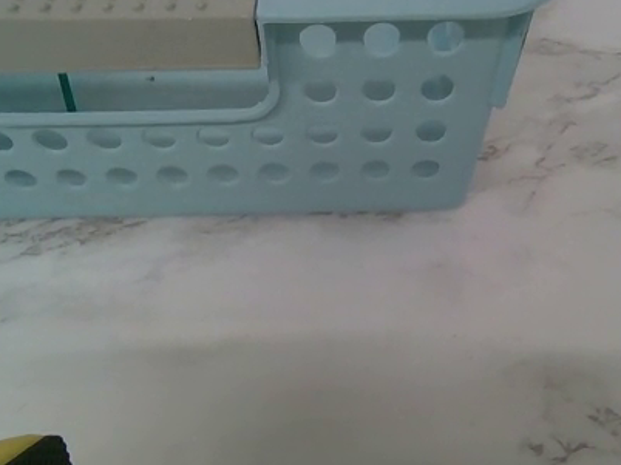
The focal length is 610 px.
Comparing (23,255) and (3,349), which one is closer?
(3,349)

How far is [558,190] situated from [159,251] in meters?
0.13

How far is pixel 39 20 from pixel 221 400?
9.9 centimetres

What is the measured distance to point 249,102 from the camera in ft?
0.76

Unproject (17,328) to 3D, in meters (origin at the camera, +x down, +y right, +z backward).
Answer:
(0.028, -0.084, -0.182)

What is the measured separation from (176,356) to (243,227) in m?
0.05

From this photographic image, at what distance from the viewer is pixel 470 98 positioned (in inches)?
5.89

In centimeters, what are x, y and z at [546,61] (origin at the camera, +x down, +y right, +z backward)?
(-7.0, 9.6, -24.1)

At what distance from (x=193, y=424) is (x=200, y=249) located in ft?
0.18

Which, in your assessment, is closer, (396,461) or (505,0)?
(505,0)

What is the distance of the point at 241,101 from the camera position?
0.23 meters

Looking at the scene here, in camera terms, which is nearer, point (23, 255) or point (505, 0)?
point (505, 0)

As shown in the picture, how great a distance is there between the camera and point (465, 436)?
0.494 feet

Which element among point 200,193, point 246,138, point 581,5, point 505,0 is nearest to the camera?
point 505,0

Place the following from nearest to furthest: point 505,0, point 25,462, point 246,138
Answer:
point 25,462 → point 505,0 → point 246,138

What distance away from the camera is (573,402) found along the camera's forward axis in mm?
153

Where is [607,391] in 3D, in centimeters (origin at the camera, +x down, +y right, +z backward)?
(4.2, 7.8, -15.4)

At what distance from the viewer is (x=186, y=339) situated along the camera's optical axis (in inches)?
6.89

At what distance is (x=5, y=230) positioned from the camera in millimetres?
205

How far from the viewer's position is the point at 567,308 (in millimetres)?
170

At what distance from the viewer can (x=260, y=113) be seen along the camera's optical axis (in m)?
0.15

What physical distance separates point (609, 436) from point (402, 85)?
0.333 feet

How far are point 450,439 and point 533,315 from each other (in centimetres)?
4.5
